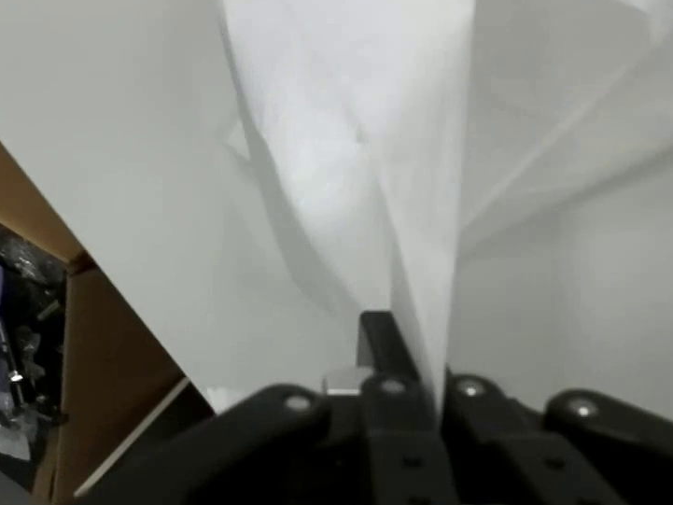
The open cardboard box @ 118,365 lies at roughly 38.7 inches from the camera.
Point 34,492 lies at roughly 42.9 inches from the camera.
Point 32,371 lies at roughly 37.6 inches from the camera.
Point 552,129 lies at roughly 9.7 inches from the camera.
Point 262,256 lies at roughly 13.6 inches from the camera.
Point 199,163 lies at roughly 13.2 inches from the camera.
